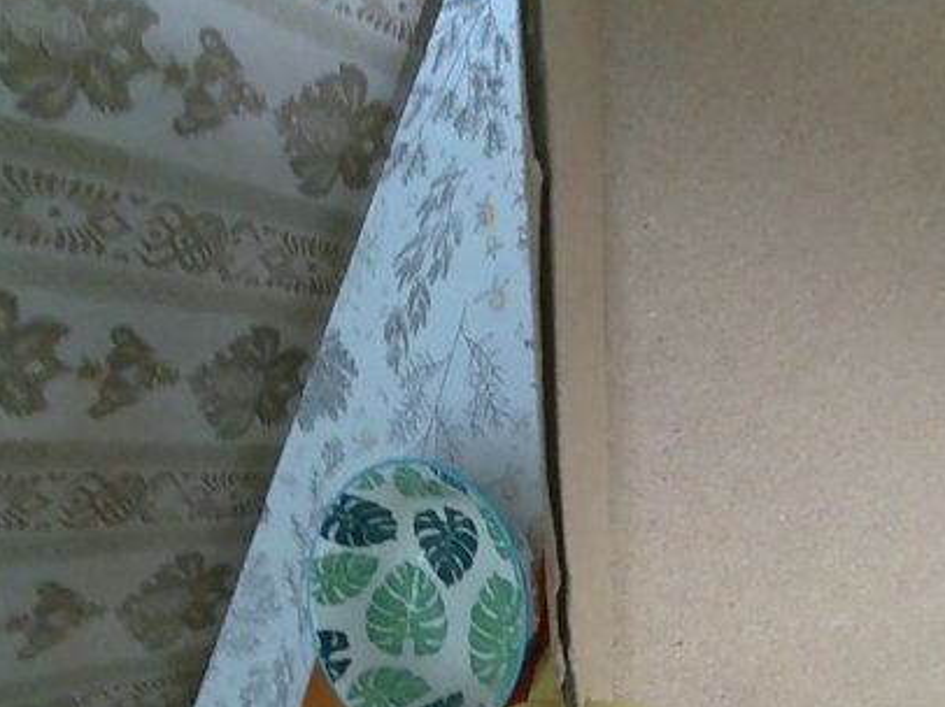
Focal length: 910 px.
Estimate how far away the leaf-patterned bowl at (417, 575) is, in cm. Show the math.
Physical span ≈ 10.3 cm
Edges: (313, 629), (527, 571)
Apparent span = √((527 − 313)² + (629 − 571)²) = 222 px
Distance = focal length × physical span ÷ apparent span = 910 × 10.3 ÷ 222 = 42.2 cm
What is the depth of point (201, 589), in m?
0.538
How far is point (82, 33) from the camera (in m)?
0.354
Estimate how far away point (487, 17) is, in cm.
43.6
